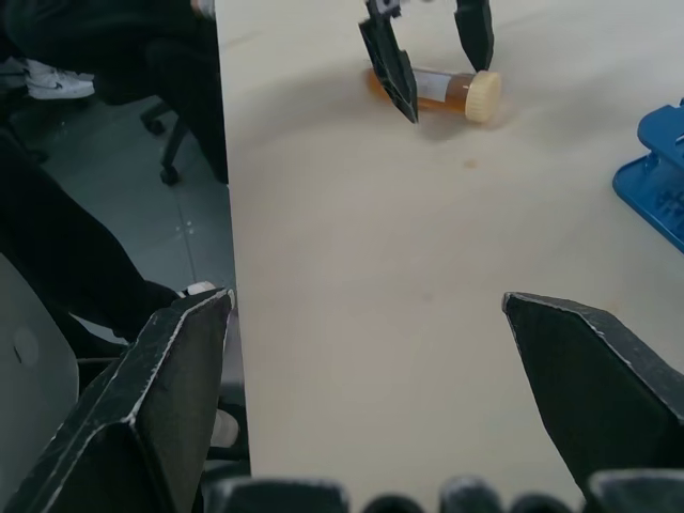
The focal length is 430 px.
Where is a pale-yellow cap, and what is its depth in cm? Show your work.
Pixel: (483, 96)
Edge pixels: (477, 122), (489, 72)
Span in pixels = √((489 - 477)² + (122 - 72)²) = 51 px
Physical span ≈ 3.3 cm
Depth = focal length × physical span / span in pixels = 430 × 3.3 / 51 = 27.8 cm
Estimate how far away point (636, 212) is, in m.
0.253
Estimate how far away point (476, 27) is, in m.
0.300
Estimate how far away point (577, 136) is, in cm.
28.9
